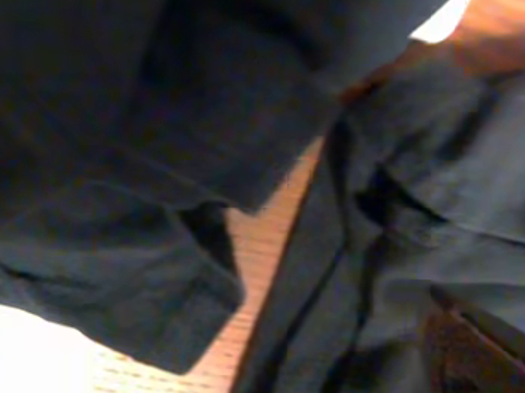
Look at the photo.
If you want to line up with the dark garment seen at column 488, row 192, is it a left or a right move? The dark garment seen at column 488, row 192? right.
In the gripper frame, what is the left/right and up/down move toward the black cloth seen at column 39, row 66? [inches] Move the gripper 1.2 in left and 1.7 in up.
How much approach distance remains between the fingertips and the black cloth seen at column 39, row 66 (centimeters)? Around 2.6 cm to go.
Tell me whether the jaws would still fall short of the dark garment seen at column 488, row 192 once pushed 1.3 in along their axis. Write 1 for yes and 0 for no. 1
